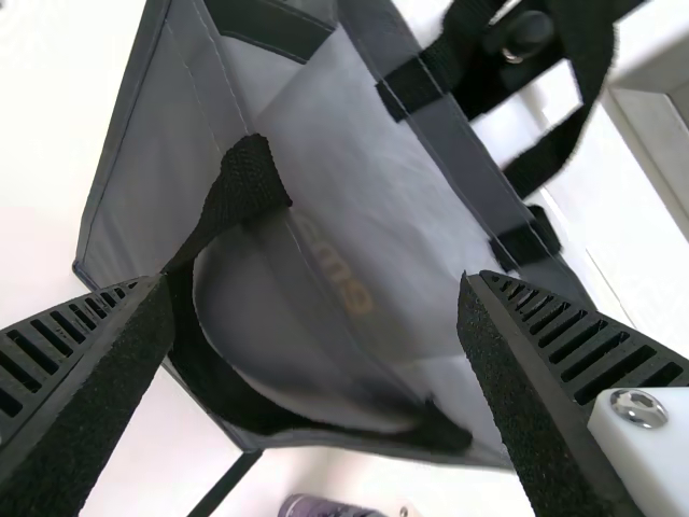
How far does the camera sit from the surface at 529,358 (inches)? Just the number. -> 3.1
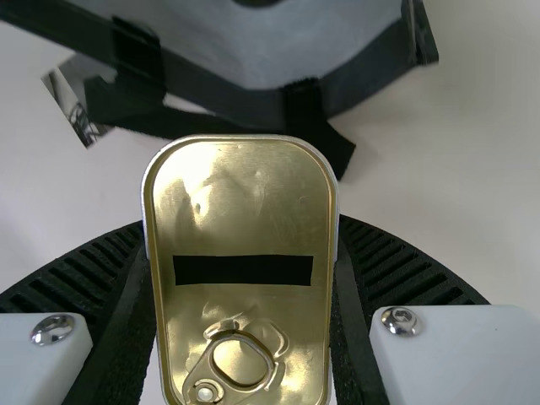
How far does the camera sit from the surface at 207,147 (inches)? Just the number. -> 3.6
